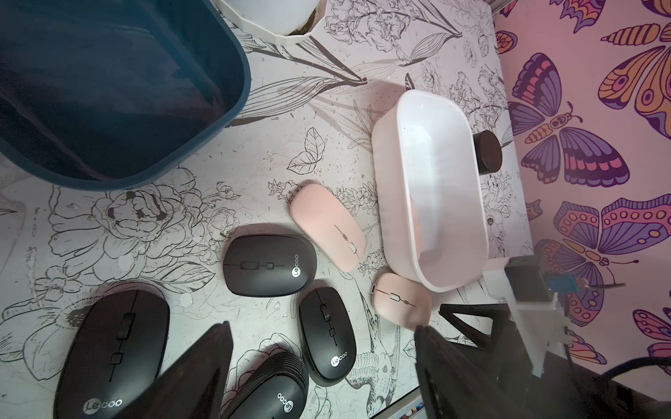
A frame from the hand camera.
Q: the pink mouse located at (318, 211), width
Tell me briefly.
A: The true width of the pink mouse located at (318, 211) is 5.5 cm.
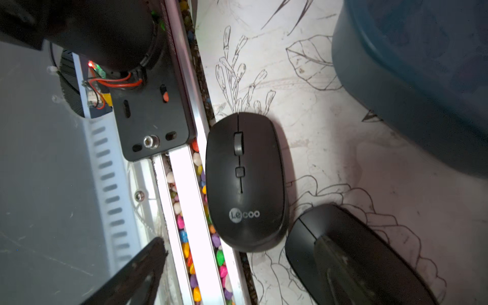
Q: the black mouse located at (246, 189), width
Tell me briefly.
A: The true width of the black mouse located at (246, 189) is 5.5 cm.
